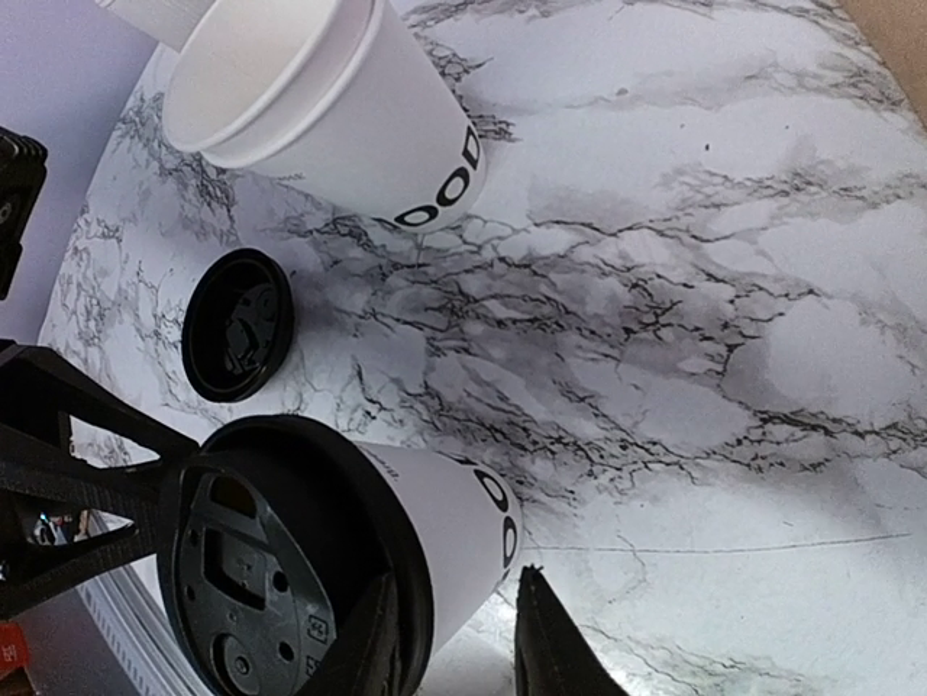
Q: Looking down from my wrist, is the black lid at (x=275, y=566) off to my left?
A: yep
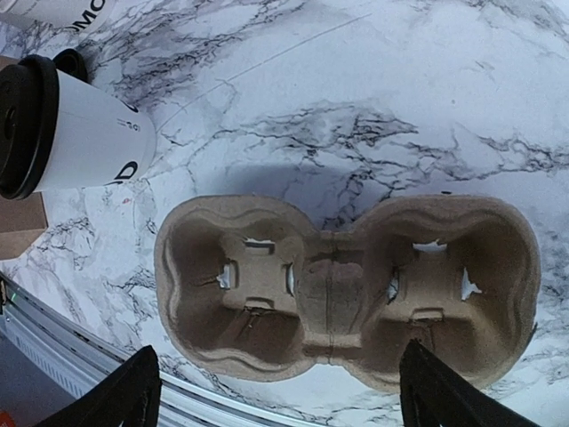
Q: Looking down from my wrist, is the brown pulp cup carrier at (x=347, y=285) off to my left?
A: nope
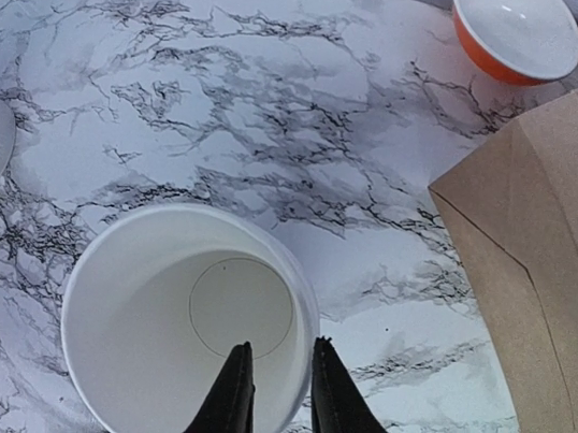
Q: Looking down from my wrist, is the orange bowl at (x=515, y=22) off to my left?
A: nope
